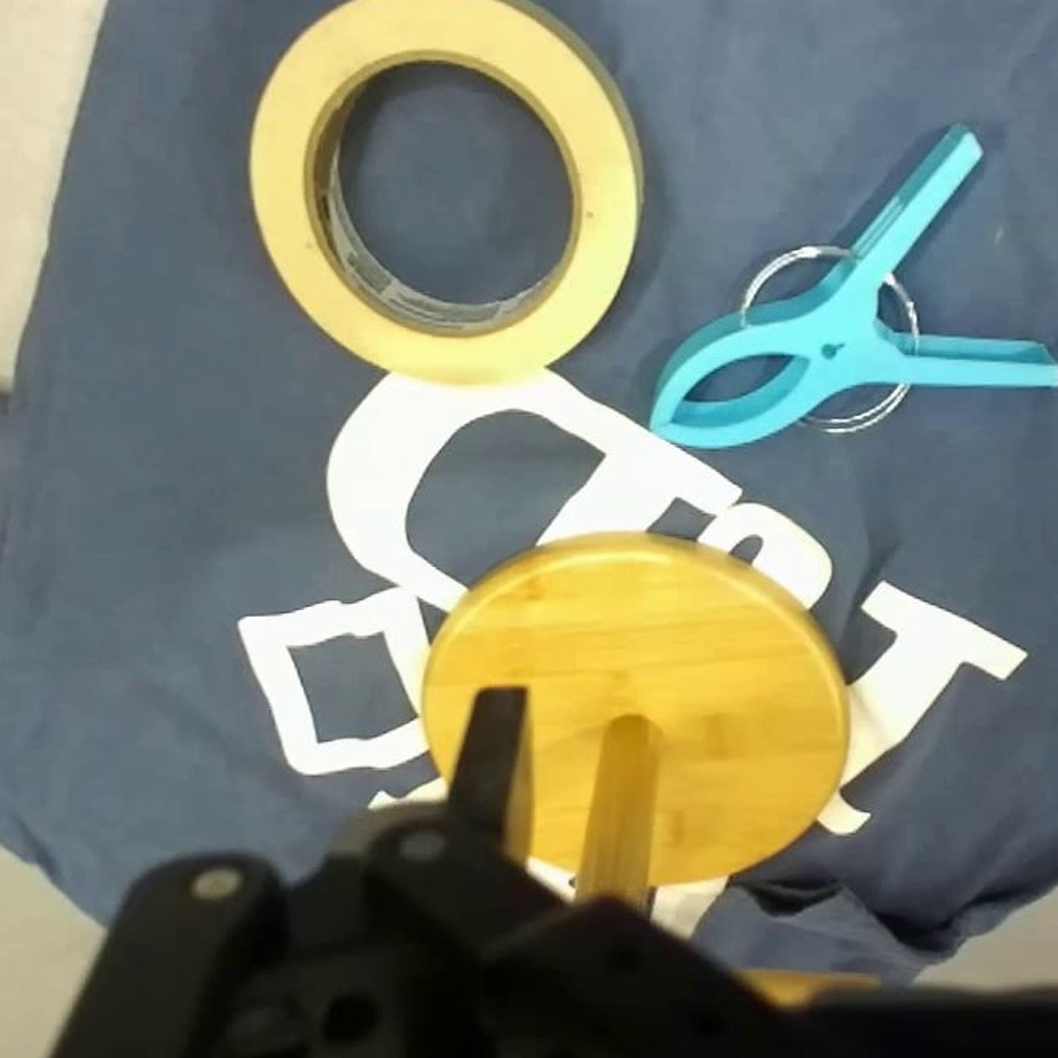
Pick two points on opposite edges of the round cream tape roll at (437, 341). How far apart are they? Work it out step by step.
True size ≈ 11.2 cm
Opposite edges: (252, 188), (639, 188)
Size in the image = 639 − 252 = 387 px
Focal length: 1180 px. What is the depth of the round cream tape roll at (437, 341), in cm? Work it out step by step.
Distance from the camera = focal length × true size / size in the image = 1180 × 11.2 / 387 = 34.1 cm
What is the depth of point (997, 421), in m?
0.38
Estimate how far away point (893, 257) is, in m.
0.34
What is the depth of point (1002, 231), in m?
0.35
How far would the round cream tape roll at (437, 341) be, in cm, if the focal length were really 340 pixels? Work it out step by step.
Distance from the camera = focal length × true size / size in the image = 340 × 11.2 / 387 = 9.8 cm
